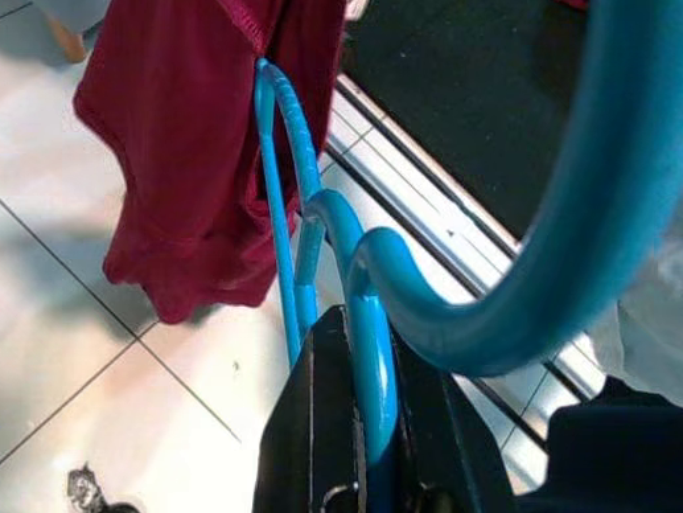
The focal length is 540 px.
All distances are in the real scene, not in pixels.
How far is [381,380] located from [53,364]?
2.433 feet

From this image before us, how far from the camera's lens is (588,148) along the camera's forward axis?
0.05 m

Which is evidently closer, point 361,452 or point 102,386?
point 361,452

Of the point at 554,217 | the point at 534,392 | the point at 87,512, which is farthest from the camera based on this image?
the point at 534,392

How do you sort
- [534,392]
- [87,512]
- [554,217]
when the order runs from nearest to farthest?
[554,217] → [87,512] → [534,392]

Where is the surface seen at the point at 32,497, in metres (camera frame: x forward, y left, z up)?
(0.626, 0.377, -0.294)

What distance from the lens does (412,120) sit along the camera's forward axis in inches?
40.77

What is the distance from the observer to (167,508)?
67.3 centimetres

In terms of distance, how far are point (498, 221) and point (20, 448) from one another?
0.85 meters

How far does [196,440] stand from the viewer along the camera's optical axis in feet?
2.34

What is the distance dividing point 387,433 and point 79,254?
2.580ft

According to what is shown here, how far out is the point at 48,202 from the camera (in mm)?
767

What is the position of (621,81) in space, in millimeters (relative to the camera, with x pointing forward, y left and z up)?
(52, -27, 17)

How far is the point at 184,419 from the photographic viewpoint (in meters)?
0.72

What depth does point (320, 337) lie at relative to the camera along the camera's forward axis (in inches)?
3.26

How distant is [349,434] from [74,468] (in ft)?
2.35

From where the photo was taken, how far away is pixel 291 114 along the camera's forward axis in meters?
0.17

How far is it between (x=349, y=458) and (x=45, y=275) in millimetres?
782

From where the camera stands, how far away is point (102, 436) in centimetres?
67.5

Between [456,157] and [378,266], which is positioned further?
[456,157]

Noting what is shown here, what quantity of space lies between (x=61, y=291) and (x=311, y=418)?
2.509 ft

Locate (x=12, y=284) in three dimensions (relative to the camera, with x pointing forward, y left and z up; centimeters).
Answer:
(70.8, 45.5, -3.9)

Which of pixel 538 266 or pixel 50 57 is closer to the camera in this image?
pixel 538 266
